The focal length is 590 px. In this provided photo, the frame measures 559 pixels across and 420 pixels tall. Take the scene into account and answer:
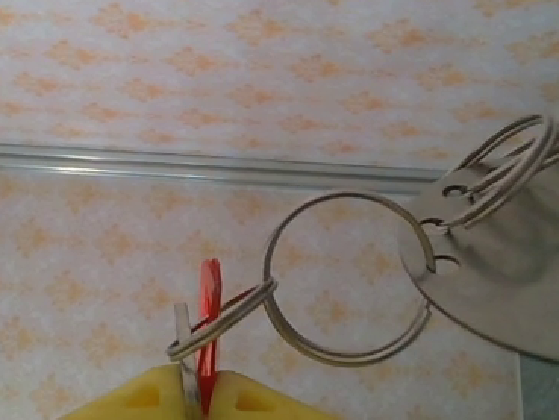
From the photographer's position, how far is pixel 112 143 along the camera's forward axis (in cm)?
81.3

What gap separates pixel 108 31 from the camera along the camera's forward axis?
0.525m

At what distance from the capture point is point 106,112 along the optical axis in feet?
2.333

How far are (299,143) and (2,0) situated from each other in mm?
419

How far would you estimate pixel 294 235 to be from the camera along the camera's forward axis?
2.820 feet

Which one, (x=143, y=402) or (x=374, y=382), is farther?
(x=374, y=382)

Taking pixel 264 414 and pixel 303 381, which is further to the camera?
pixel 303 381

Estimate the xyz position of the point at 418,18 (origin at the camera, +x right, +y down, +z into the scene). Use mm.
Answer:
(115, -159, 500)

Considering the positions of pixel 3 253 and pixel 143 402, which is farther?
pixel 3 253

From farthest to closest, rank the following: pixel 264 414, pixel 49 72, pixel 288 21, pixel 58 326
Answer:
pixel 58 326, pixel 49 72, pixel 288 21, pixel 264 414

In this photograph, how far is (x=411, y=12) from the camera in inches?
19.41

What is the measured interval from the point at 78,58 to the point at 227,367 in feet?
1.488

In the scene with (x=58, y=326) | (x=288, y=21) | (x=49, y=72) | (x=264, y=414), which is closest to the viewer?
(x=264, y=414)

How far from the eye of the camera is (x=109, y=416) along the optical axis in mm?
74

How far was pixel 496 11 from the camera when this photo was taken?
48.6 centimetres

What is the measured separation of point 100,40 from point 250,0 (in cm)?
15.9

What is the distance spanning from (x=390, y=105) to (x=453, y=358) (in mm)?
377

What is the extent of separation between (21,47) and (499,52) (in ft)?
1.482

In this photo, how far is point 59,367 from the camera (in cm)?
78.6

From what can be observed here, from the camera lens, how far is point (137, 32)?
0.528 metres

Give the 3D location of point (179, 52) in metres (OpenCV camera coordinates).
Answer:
(-0.097, -0.153, 0.561)

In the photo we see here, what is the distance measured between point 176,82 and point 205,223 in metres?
0.276

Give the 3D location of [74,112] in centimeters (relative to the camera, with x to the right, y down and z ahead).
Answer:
(-25.4, -12.1, 70.8)
